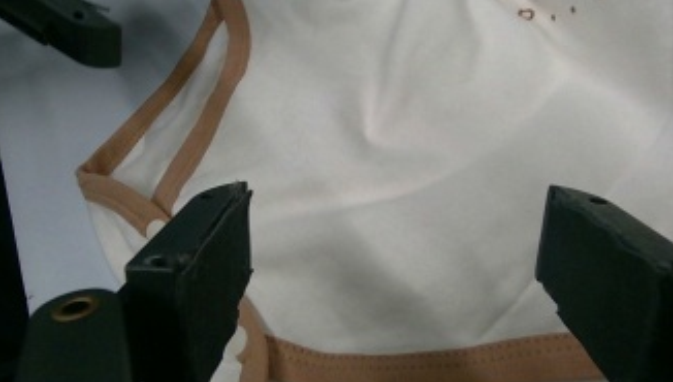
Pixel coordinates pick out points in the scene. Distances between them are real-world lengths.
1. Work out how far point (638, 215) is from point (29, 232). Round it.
They're about 24 cm apart.
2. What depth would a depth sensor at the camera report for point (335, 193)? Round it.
The depth is 17 cm.
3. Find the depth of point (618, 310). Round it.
The depth is 7 cm.
